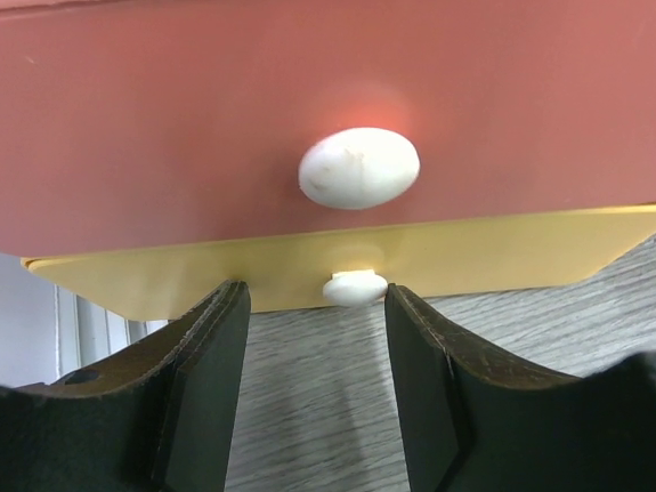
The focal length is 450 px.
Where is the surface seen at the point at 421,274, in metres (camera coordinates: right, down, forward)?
(0.032, 0.010, 0.154)

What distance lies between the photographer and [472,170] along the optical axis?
0.096 metres

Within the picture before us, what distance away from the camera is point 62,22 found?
2.39 inches

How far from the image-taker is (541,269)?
0.158 m

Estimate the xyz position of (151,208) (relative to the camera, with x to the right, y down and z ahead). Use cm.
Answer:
(-4.1, -0.9, 10.3)

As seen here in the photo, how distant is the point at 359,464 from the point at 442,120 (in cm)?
13.1

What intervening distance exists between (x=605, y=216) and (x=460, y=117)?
6.7cm

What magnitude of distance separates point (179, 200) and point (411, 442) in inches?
3.15

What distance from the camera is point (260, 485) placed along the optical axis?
16.3 cm

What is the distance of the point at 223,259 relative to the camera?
0.135m

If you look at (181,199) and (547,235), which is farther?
(547,235)

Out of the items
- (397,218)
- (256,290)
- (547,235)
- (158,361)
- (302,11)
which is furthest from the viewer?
(256,290)

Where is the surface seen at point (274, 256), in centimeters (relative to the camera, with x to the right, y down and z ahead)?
(-1.6, 0.3, 13.5)

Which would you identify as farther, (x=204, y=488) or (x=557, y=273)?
(x=557, y=273)

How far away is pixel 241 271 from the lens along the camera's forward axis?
14.3cm

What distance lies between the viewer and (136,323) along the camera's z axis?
0.207 metres

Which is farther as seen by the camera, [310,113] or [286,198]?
[286,198]

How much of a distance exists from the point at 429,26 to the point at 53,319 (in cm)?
22.5

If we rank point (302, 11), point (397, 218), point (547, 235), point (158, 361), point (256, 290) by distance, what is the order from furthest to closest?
point (256, 290) > point (547, 235) > point (397, 218) > point (158, 361) > point (302, 11)

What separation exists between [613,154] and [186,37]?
0.286 ft

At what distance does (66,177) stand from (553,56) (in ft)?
0.307

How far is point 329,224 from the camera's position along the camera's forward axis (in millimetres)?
114

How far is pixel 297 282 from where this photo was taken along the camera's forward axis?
0.155 m
